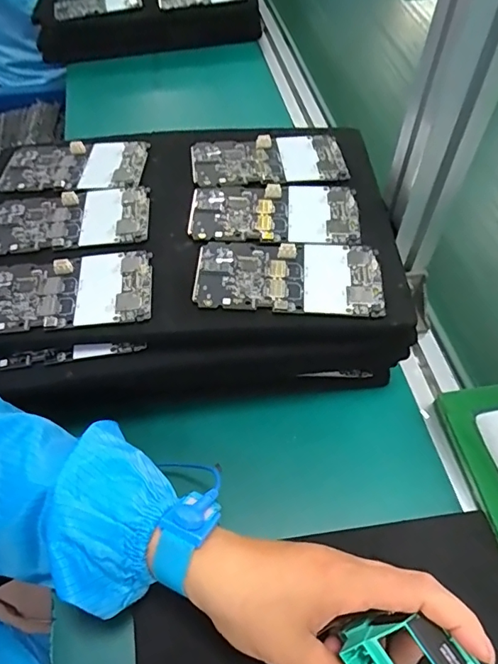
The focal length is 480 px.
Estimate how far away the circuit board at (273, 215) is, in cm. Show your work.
Opposite edges: (189, 215), (359, 215)
Physical span ≈ 13.3 cm
Apparent span = 359 - 189 = 170 px
Distance = focal length * physical span / apparent span = 480 * 13.3 / 170 = 37.6 cm
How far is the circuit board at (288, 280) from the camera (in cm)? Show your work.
Opposite edges: (195, 278), (383, 282)
Physical span ≈ 13.4 cm
Apparent span = sqrt((383 - 195)^2 + (282 - 278)^2) = 188 px
Distance = focal length * physical span / apparent span = 480 * 13.4 / 188 = 34.2 cm
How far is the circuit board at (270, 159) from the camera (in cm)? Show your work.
Opposite edges: (191, 164), (344, 157)
Physical span ≈ 13.2 cm
Apparent span = sqrt((344 - 191)^2 + (164 - 157)^2) = 153 px
Distance = focal length * physical span / apparent span = 480 * 13.2 / 153 = 41.4 cm
